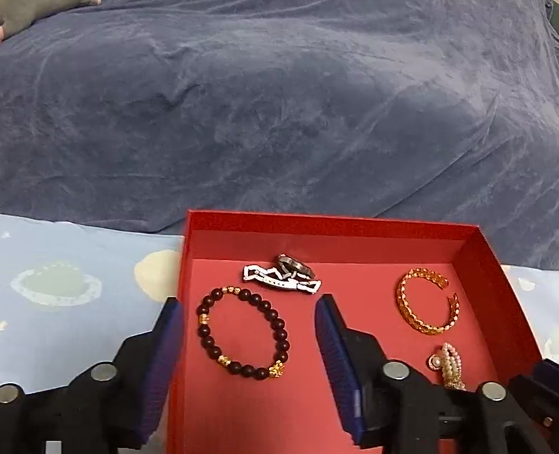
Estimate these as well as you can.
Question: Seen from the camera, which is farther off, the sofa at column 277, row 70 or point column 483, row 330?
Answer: the sofa at column 277, row 70

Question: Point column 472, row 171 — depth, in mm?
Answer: 703 mm

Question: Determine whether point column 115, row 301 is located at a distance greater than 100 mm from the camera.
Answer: yes

